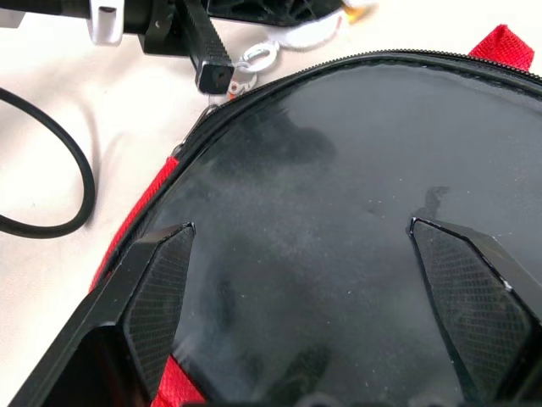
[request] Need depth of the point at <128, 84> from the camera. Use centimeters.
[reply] 20.5 cm, roughly.
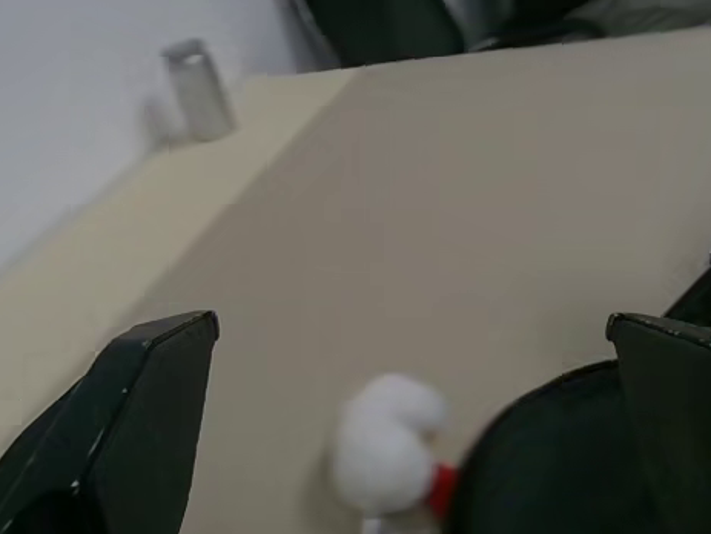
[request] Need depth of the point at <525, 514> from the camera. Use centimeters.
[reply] 23.6 cm, roughly.
